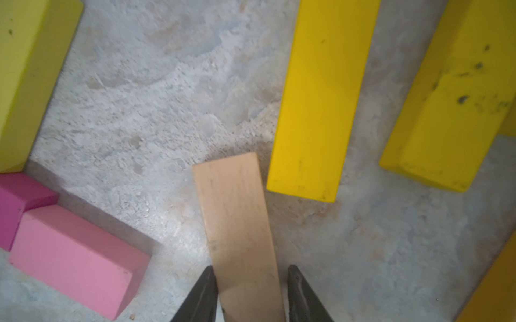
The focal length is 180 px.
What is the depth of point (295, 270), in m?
0.087
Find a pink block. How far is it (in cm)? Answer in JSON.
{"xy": [63, 251], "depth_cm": 8.9}
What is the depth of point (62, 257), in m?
0.089
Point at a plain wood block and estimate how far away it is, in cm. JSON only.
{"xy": [242, 254], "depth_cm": 8.2}
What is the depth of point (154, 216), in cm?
9.9
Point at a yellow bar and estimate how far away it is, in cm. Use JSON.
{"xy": [336, 25], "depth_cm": 7.2}
